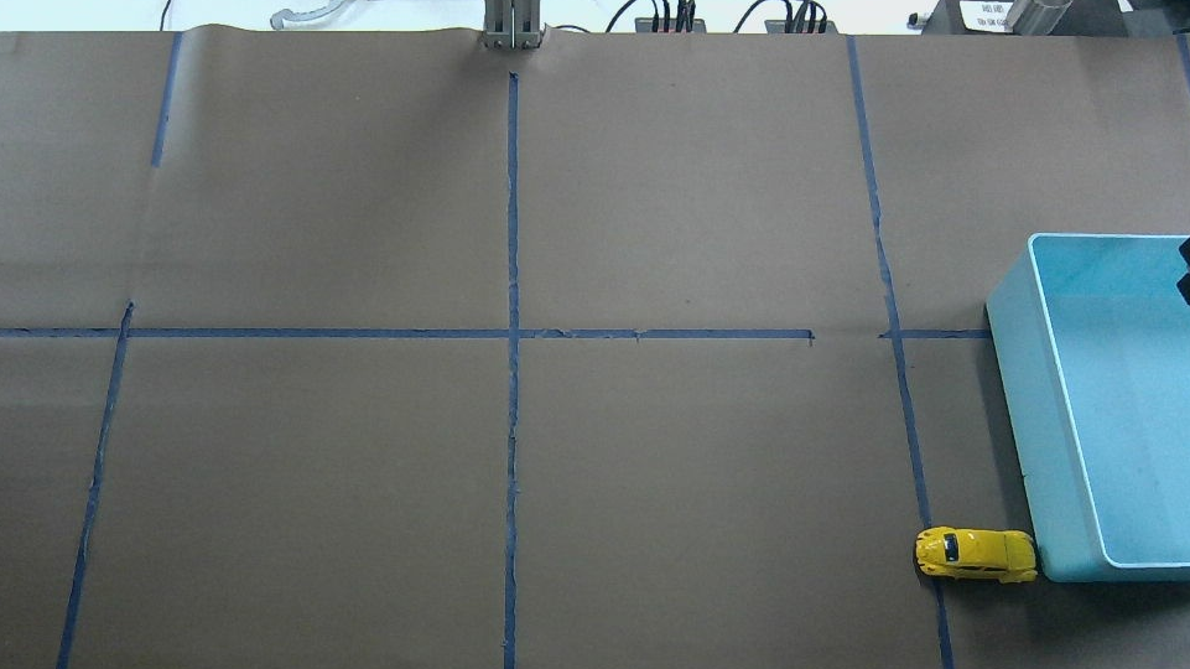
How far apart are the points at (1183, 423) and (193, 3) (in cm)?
130.2
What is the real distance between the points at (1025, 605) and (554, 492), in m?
0.448
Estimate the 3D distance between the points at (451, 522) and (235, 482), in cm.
21.1
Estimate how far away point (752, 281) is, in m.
0.925
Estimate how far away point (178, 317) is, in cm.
89.9
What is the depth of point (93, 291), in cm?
90.7
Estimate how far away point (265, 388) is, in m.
0.869
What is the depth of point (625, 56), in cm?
102.8
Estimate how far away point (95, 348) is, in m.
0.891
